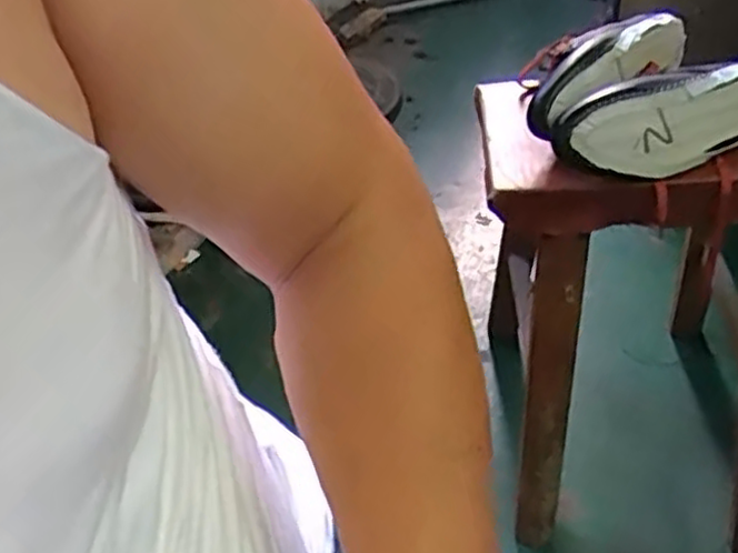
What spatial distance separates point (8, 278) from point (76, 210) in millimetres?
24

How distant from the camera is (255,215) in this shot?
0.972 ft

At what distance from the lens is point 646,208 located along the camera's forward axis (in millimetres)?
747

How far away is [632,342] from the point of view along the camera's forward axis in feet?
3.774

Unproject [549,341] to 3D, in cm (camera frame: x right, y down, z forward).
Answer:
(19.7, 7.1, 85.0)

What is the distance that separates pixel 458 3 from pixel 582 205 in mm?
1611

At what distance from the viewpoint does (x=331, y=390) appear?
319mm

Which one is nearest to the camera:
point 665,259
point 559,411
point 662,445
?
point 559,411

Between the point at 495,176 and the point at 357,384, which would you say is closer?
the point at 357,384

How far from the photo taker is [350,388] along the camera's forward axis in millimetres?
316

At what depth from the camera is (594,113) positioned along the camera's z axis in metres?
0.681

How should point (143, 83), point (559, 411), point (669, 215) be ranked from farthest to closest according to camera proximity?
1. point (559, 411)
2. point (669, 215)
3. point (143, 83)

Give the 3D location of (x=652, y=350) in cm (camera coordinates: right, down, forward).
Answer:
(41.9, 10.9, 114.6)

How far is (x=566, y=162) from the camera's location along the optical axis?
73.3 centimetres

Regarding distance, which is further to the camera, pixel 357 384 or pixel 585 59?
pixel 585 59

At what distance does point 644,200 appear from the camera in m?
0.740

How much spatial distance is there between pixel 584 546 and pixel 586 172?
49.7cm

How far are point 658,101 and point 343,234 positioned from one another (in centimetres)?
48.1

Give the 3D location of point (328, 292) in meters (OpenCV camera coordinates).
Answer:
(-0.016, 0.007, 0.318)

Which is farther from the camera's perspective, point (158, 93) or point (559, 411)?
point (559, 411)

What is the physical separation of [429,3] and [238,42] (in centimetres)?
220.3

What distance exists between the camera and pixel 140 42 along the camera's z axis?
23.1 centimetres

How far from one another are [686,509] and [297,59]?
1001 millimetres
